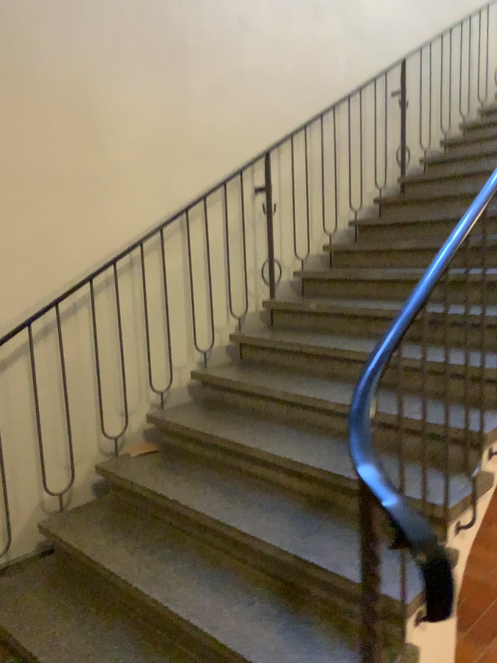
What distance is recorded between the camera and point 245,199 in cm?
348

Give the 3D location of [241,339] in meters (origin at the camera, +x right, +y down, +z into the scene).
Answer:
(-0.04, 0.09, 3.26)

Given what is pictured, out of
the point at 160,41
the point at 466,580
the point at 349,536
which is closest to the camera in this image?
the point at 349,536

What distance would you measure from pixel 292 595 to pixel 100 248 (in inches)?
73.3

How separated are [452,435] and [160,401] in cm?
163

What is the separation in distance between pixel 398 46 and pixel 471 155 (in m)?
1.19

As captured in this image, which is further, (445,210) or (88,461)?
(445,210)

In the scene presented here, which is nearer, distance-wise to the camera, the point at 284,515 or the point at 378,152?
the point at 284,515

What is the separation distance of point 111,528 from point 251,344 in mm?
1286

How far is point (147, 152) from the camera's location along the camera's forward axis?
295 centimetres

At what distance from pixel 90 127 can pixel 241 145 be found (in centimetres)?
103

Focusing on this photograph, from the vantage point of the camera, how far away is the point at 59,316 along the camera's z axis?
2.67 m

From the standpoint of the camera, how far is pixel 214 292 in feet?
11.1

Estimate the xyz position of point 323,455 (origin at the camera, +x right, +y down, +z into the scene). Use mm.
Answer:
(300, 518, 2162)

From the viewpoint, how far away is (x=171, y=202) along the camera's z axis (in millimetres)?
3096

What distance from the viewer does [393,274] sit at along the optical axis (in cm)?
308

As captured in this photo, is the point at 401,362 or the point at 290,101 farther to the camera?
the point at 290,101

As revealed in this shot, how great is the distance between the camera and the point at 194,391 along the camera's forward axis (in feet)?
10.2

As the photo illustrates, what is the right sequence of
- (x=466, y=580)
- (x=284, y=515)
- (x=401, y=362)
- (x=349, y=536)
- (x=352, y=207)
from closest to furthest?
(x=349, y=536), (x=284, y=515), (x=401, y=362), (x=466, y=580), (x=352, y=207)

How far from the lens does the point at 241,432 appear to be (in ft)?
8.20

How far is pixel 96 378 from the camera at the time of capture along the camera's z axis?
283 centimetres

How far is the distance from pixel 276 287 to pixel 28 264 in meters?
1.64

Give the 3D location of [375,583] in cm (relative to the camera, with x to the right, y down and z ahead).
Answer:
(24, 48, 102)
